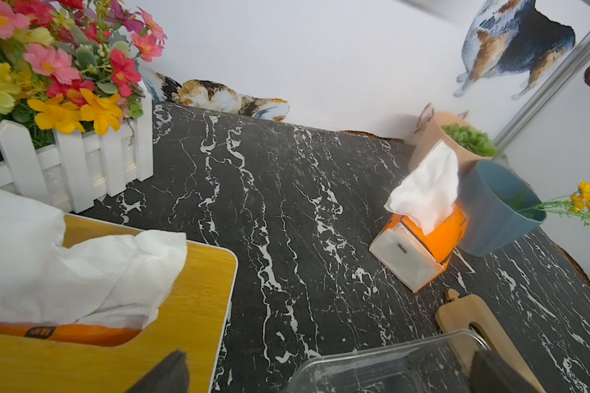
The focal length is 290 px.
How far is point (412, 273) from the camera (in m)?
0.417
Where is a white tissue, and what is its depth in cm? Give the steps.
Pixel: (423, 198)
Edges: (408, 216), (458, 163)
Size in the image = sqrt((458 - 408)^2 + (216 - 163)^2) = 73 px
Real size ≈ 11.2 cm
Depth = focal length * real size / size in the image = 290 * 11.2 / 73 = 44.5 cm
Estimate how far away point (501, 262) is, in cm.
56.4
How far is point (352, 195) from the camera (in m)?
0.516
